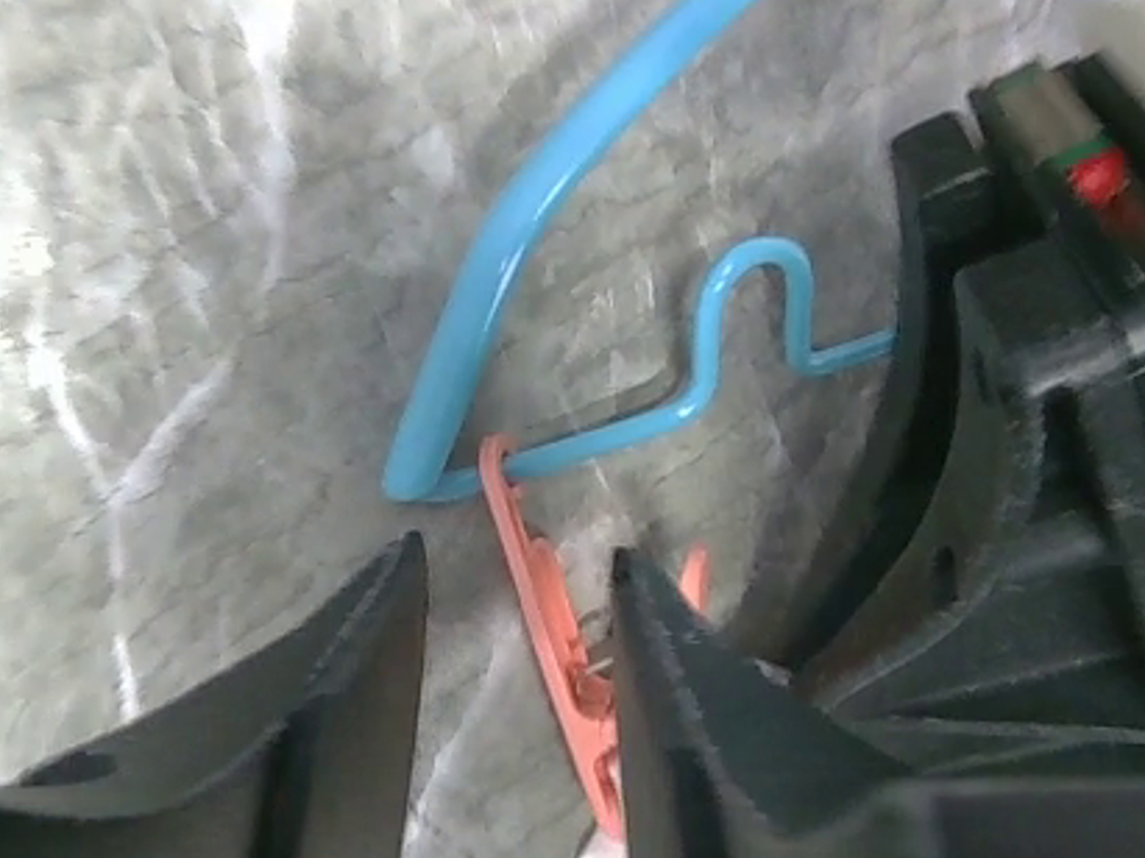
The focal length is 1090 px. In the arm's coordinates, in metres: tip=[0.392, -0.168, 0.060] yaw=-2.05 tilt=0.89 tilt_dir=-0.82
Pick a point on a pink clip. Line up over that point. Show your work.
Pink clip: at (580, 695)
Going straight down, the gripper lands at: (432, 525)
Offset right in the picture ≈ 0.025 m
Offset up in the picture ≈ -0.031 m
Picture right, in the arm's axes = (cos(yaw), sin(yaw)) = (cos(-2.05), sin(-2.05)) = (-0.461, -0.887)
Picture up, in the arm's axes = (-sin(yaw), cos(yaw)) = (0.887, -0.461)
Move = offset right × picture right + offset up × picture up = 0.025 × (-0.461, -0.887) + (-0.031) × (0.887, -0.461) = (-0.039, -0.008) m
Target = tip + move = (0.392, -0.168) + (-0.039, -0.008) = (0.353, -0.176) m
Distance to move = √((-0.039)² + (-0.008)²) = 0.040 m
Lined up before moving (within 0.02 m)? 0.040 ≥ 0.02, so no
